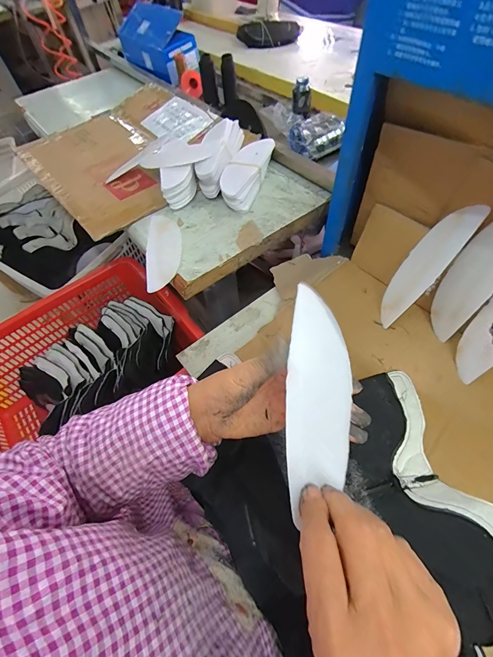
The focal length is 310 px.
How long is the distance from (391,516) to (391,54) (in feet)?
1.70

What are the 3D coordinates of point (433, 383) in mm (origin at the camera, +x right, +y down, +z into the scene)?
(293, 86, 479)

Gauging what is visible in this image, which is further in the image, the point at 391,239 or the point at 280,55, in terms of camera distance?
the point at 280,55

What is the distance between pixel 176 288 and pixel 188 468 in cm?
37.6

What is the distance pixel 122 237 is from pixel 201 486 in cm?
77.6

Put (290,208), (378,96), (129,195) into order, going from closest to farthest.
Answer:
(378,96), (290,208), (129,195)

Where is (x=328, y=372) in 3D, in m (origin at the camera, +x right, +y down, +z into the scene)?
(0.075, 0.040, 0.282)

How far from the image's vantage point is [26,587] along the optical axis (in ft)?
0.58

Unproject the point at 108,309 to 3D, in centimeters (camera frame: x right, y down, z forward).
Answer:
(-34.6, -4.7, 77.0)

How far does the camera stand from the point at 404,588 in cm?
15.5

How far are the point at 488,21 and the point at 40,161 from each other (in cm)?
111.1

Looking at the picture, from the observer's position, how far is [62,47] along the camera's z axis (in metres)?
1.96

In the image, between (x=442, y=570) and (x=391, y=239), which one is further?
(x=391, y=239)

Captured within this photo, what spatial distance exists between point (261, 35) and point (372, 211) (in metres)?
0.94

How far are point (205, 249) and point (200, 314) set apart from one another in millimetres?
431

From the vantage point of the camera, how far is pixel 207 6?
1234mm

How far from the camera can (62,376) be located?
0.78 meters

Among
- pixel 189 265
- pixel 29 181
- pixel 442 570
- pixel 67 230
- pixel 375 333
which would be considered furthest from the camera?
pixel 29 181

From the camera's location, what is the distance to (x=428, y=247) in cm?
49.1

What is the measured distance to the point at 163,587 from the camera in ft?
0.79

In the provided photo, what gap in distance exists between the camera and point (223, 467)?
0.40 m

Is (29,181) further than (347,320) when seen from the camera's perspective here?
Yes

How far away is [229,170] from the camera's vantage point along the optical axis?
687mm
